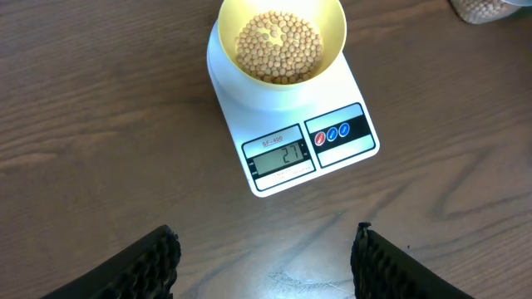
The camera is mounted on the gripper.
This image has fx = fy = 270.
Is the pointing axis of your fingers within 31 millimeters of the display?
No

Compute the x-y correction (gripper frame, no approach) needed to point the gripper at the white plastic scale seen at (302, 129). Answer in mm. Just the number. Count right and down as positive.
+37, +38

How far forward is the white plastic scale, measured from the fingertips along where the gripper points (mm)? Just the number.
205

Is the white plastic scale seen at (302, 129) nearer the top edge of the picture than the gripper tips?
Yes

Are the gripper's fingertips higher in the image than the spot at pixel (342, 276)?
Yes

